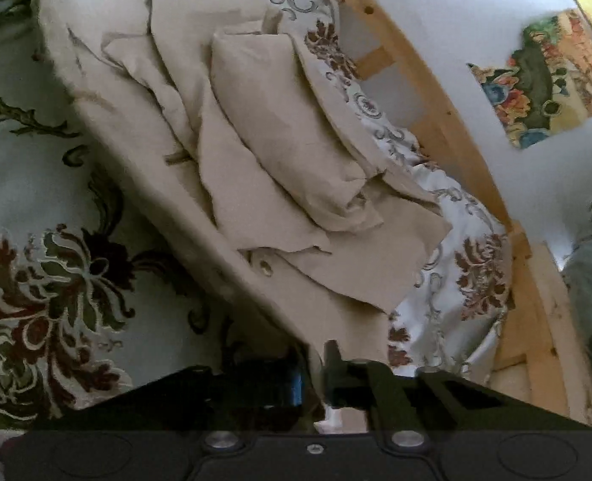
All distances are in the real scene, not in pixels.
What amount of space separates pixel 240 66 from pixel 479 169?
55.8 centimetres

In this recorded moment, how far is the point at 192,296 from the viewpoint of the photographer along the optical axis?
205mm

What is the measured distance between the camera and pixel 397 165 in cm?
46.1

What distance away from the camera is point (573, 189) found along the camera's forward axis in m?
0.561

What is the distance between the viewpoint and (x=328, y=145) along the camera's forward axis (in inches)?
13.34

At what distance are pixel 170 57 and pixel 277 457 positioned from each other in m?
0.346

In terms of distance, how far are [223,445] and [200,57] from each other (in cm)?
36.0

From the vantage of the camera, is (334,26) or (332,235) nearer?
(332,235)

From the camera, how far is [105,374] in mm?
139

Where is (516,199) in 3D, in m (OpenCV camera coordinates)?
(0.539, -0.116, 0.647)

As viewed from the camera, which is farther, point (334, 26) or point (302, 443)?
point (334, 26)

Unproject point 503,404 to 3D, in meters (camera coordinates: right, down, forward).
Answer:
(0.051, 0.039, 0.058)

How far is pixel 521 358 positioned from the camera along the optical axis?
1.314 feet

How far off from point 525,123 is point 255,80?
63.6cm

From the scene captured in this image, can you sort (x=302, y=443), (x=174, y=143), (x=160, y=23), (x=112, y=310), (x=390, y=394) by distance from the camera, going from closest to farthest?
1. (x=302, y=443)
2. (x=390, y=394)
3. (x=112, y=310)
4. (x=174, y=143)
5. (x=160, y=23)

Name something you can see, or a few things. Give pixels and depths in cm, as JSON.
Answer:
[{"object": "floral bedspread", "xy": [48, 276], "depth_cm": 13.3}, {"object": "white wall", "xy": [451, 25], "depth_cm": 53.2}]

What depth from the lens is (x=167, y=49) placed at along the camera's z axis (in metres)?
0.276

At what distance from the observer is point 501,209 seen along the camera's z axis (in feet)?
2.038
